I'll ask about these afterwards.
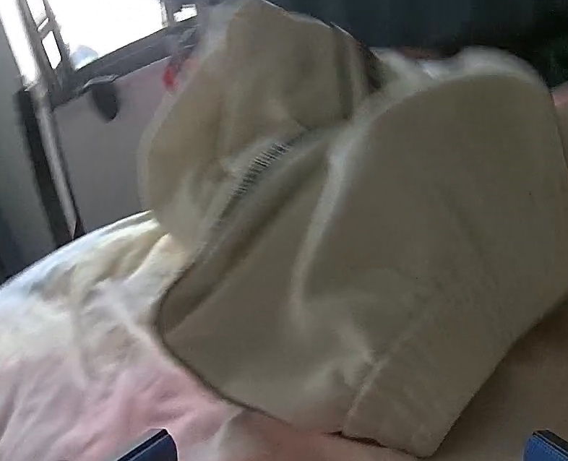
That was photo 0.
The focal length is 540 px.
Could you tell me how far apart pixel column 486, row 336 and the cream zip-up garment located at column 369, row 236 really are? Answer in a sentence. The direct distance between pixel column 486, row 336 and the cream zip-up garment located at column 369, row 236 works out to 6.7 cm.
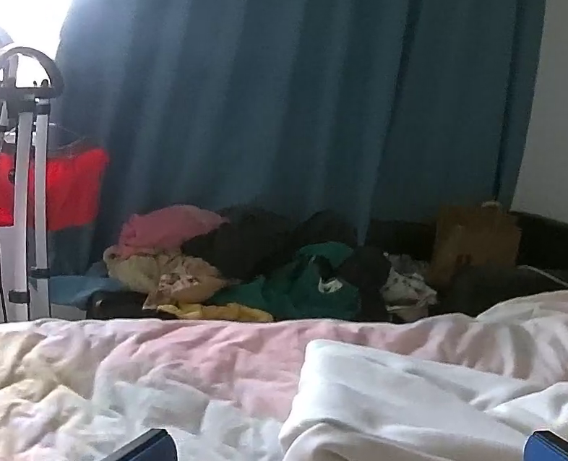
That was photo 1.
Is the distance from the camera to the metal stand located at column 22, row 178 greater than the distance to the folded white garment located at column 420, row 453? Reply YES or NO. YES.
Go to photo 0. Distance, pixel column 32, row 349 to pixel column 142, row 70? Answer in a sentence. In the real scene, pixel column 32, row 349 and pixel column 142, row 70 are separated by 145.2 cm, point to point.
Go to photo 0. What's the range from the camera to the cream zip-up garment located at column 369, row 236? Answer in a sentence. The cream zip-up garment located at column 369, row 236 is at a depth of 23.8 cm.
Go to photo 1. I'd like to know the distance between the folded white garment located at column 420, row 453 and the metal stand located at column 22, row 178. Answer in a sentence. The distance from the folded white garment located at column 420, row 453 to the metal stand located at column 22, row 178 is 110.3 cm.
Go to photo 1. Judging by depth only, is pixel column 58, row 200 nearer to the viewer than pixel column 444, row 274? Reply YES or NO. YES.
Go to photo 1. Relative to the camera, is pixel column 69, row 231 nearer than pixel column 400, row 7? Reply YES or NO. YES.
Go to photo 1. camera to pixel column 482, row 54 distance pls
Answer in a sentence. The image puts pixel column 482, row 54 at a depth of 188.2 cm.
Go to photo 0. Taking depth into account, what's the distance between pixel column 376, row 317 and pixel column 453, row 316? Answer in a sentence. The distance separating pixel column 376, row 317 and pixel column 453, row 316 is roughly 3.3 cm.
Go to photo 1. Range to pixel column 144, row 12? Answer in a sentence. Relative to the camera, pixel column 144, row 12 sits at a depth of 161.3 cm.
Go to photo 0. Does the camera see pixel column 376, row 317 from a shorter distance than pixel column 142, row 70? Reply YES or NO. YES.
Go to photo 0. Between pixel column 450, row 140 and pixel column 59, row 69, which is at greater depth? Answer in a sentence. Of pixel column 450, row 140 and pixel column 59, row 69, the one sitting further away is pixel column 59, row 69.
